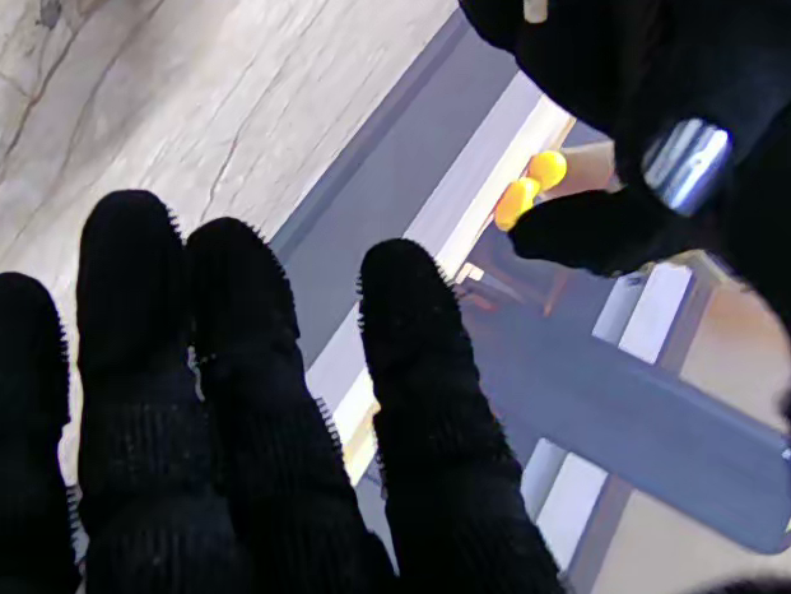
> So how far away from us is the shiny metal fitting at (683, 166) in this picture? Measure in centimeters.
Approximately 12.7cm
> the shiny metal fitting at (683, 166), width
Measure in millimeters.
Approximately 14mm
